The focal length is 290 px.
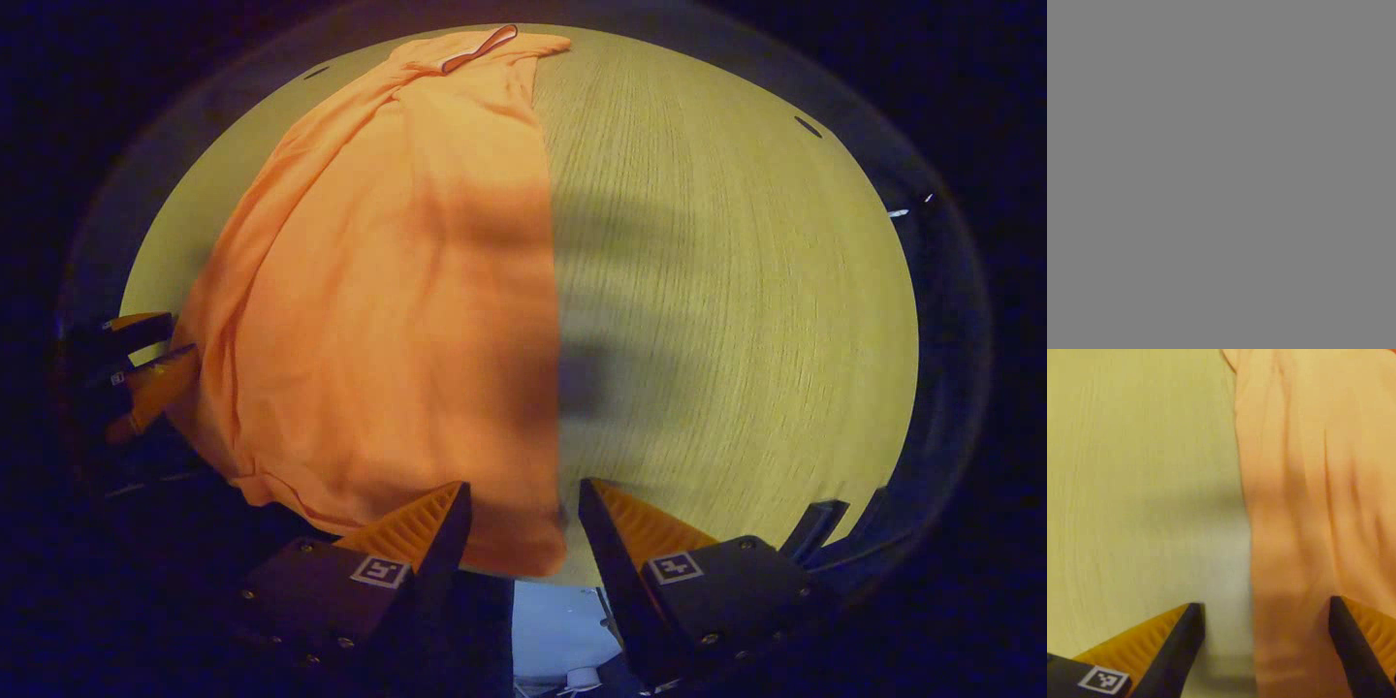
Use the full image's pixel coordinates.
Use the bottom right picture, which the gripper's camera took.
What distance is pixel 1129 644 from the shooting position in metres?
0.109

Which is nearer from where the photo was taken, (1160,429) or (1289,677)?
(1289,677)

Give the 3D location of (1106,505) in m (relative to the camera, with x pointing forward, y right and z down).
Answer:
(0.178, -0.078, -0.011)

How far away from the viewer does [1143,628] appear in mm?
124

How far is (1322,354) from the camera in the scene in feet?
0.588

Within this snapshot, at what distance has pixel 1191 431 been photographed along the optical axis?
0.183 metres

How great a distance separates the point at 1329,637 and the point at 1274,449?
0.133m

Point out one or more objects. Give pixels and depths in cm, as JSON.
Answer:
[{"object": "worktop", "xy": [1086, 471], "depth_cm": 18.8}]

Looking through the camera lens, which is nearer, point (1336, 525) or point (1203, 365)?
point (1336, 525)

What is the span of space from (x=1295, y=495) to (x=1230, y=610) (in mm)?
84

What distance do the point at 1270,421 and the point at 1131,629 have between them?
160 mm

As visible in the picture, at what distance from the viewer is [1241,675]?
0.146 metres

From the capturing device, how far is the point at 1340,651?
0.116 meters

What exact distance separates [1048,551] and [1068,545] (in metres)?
0.021

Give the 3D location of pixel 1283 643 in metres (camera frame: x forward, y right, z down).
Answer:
(0.145, 0.032, 0.079)

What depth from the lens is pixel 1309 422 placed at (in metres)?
0.165

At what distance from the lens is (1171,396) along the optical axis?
0.640 feet

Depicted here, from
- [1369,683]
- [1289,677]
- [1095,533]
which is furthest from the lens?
[1095,533]
